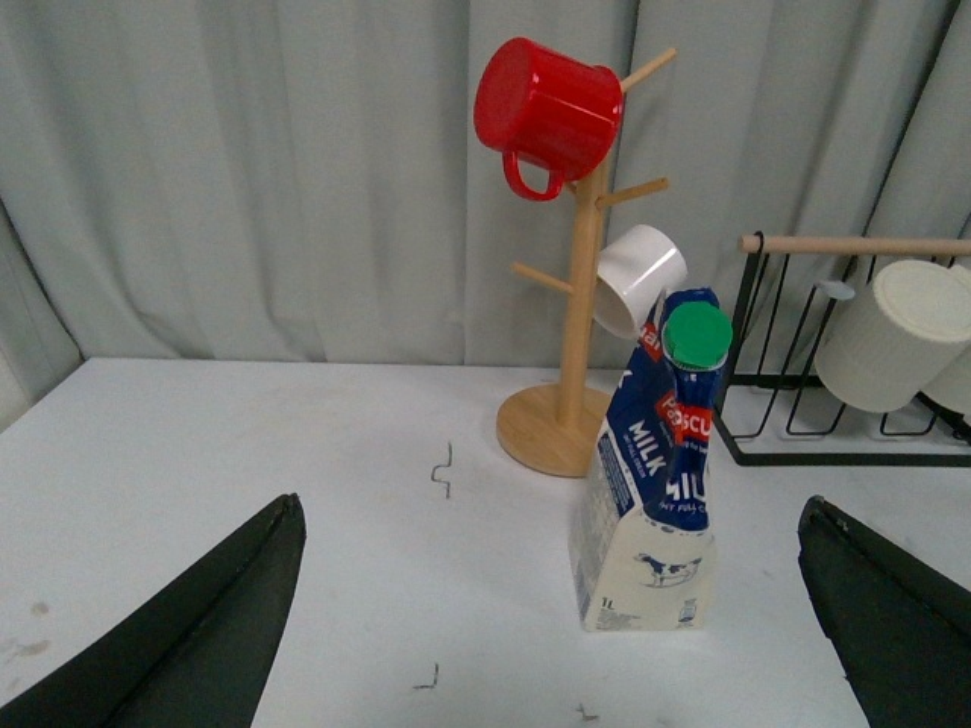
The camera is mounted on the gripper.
the milk @ x=654, y=469 distance from viewpoint ... 32cm
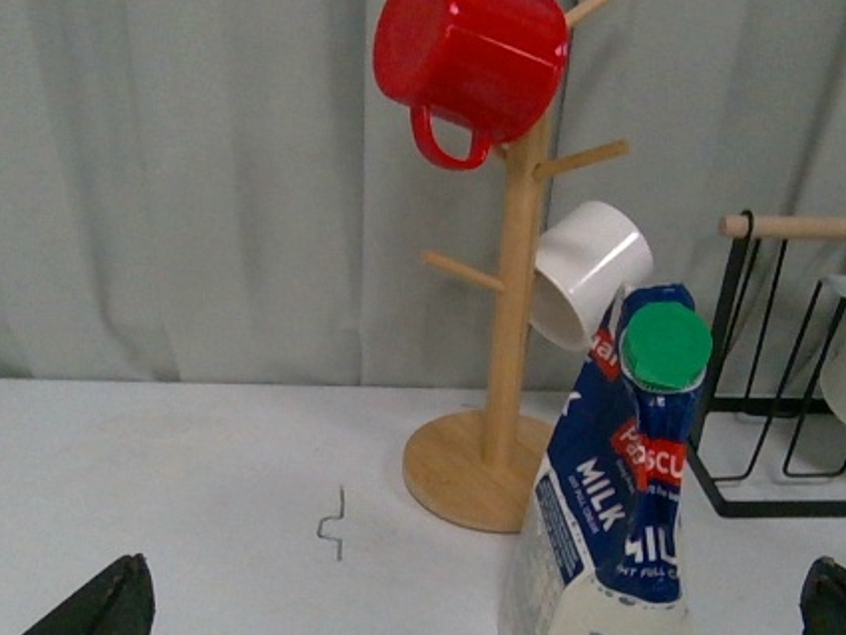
the milk carton @ x=606, y=564 distance from viewpoint ... 31cm
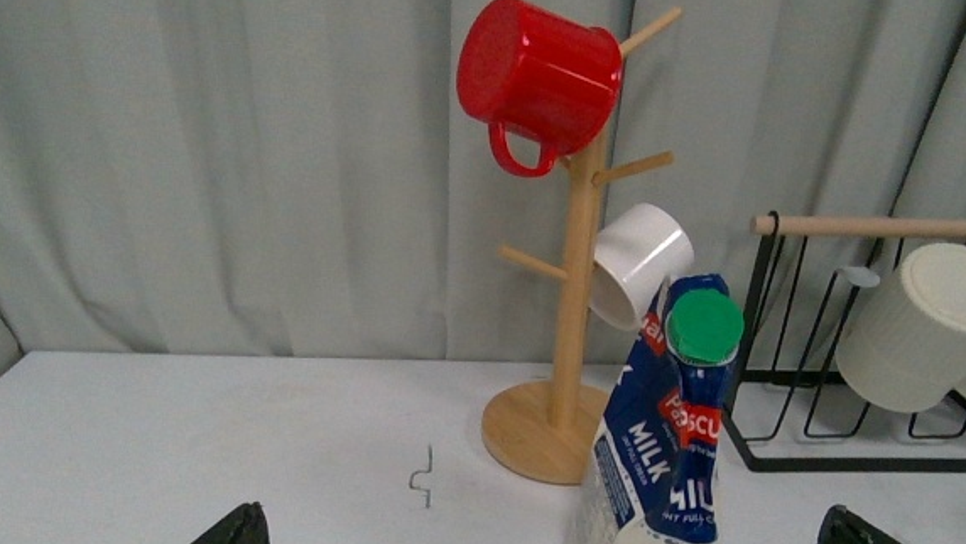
the milk @ x=652, y=492 distance from viewpoint ... 32cm
